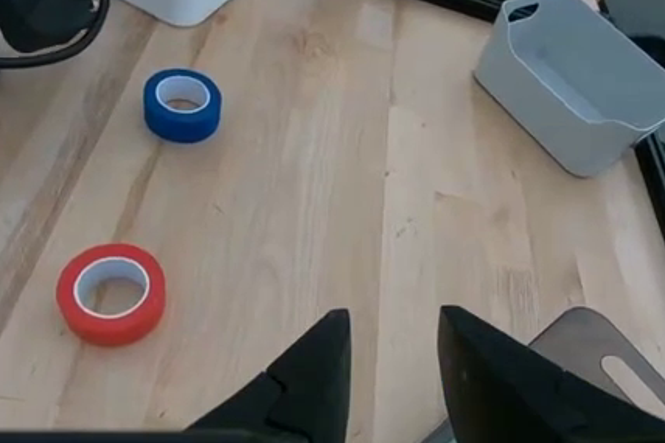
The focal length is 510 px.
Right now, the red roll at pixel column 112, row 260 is 26cm from the gripper tips.
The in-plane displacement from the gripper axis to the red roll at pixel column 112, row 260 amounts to 16cm left and 7cm down.
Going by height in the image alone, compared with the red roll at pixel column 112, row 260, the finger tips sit lower.
